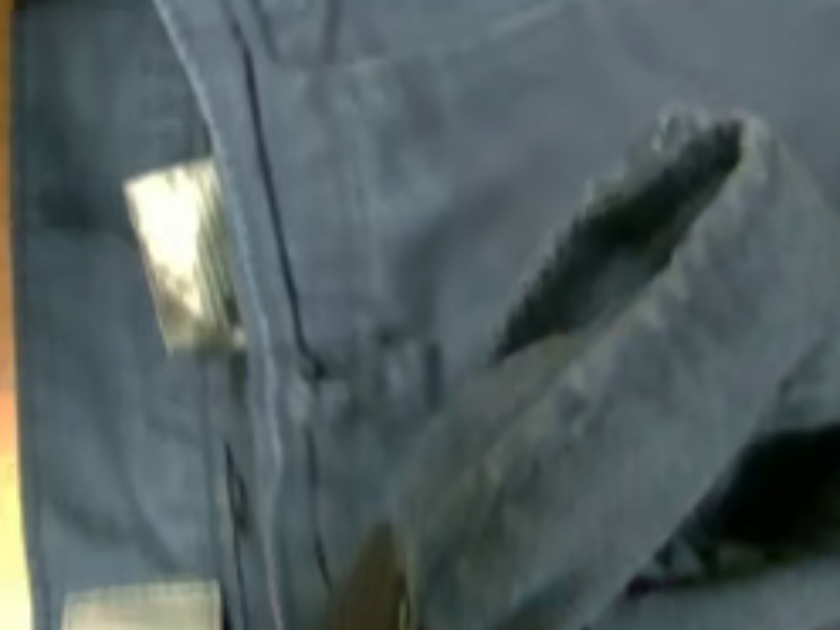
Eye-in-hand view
Q1. From this vantage point, how far off is the small label at [174, 238]?
(1) 23.6 cm (2) 75.0 cm (3) 34.7 cm (4) 51.0 cm
A1. (1) 23.6 cm

Q2. Give your best guess for how wide the small label at [174, 238] is.
A2. 1.8 cm

Q3. How long is the small label at [174, 238] please?
(1) 1.9 cm (2) 3.9 cm (3) 0.9 cm (4) 8.0 cm
A3. (2) 3.9 cm

Q4. What is the depth value of the waistband at [106, 82]?
(1) 13.1 cm (2) 24.0 cm
A4. (2) 24.0 cm

